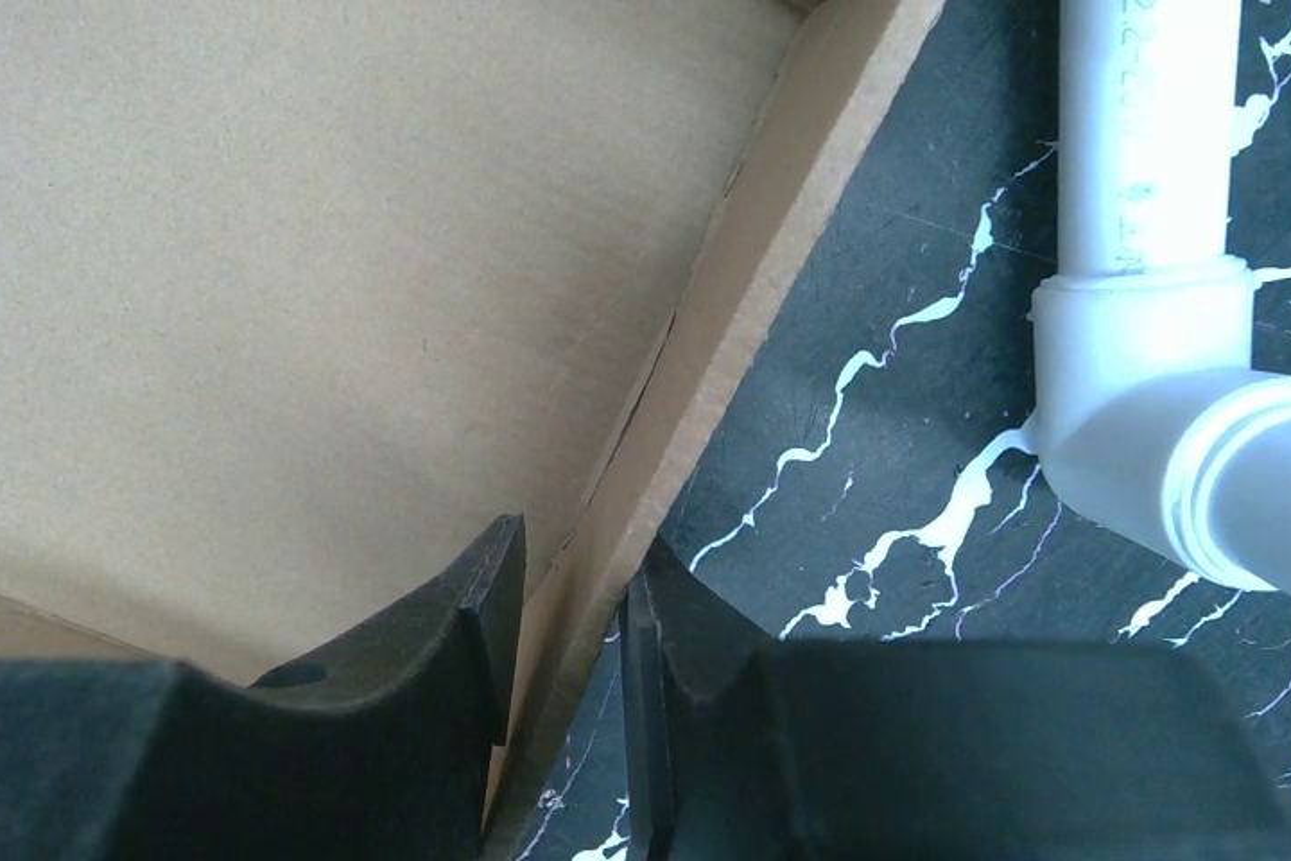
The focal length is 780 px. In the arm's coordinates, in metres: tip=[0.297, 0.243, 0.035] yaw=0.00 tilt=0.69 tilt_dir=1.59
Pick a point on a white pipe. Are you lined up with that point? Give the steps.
White pipe: at (1169, 429)
Where the gripper would land if lowered straight down: (568, 530)
Error right in the picture ≈ 0.095 m
Error up in the picture ≈ 0.024 m
Picture right, in the arm's axes = (cos(yaw), sin(yaw)) = (cos(0.00), sin(0.00)) = (1.000, 0.000)
Picture up, in the arm's axes = (-sin(yaw), cos(yaw)) = (0.000, 1.000)
Move = error right * picture right + error up * picture up = 0.095 * (1.000, 0.000) + 0.024 * (0.000, 1.000) = (0.095, 0.024) m
Goal = tip + move = (0.297, 0.243) + (0.095, 0.024) = (0.392, 0.267) m
Length of the move = sqrt(0.095^2 + 0.024^2) = 0.098 m
Lined up (within 0.02 m)? 0.098 >= 0.02, so no
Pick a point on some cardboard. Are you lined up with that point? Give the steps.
Cardboard: at (282, 318)
Where the gripper would land if lowered straight down: (568, 530)
Error right in the picture ≈ -0.060 m
Error up in the picture ≈ 0.040 m
Picture right, in the arm's axes = (cos(yaw), sin(yaw)) = (cos(0.00), sin(0.00)) = (1.000, 0.000)
Picture up, in the arm's axes = (-sin(yaw), cos(yaw)) = (0.000, 1.000)
Move = error right * picture right + error up * picture up = -0.060 * (1.000, 0.000) + 0.040 * (0.000, 1.000) = (-0.060, 0.040) m
Goal = tip + move = (0.297, 0.243) + (-0.060, 0.040) = (0.237, 0.283) m
Length of the move = sqrt((-0.060)^2 + 0.040^2) = 0.072 m
Lined up (within 0.02 m)? 0.072 >= 0.02, so no
